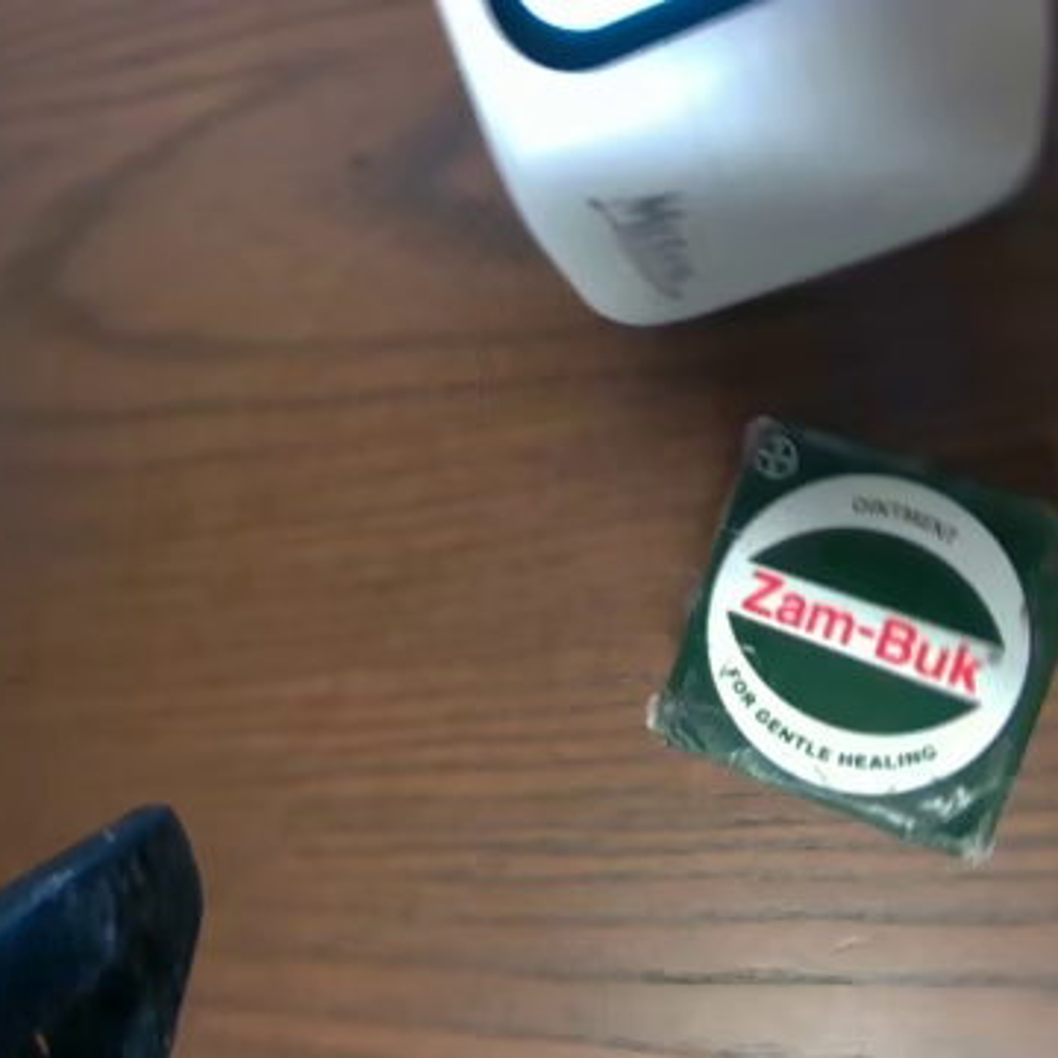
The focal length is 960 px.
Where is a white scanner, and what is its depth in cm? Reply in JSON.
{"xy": [739, 142], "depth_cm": 14.5}
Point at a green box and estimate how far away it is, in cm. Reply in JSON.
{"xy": [930, 680], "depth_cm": 17.1}
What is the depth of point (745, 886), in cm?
19.6
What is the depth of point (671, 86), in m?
0.144
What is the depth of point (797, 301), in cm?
20.4
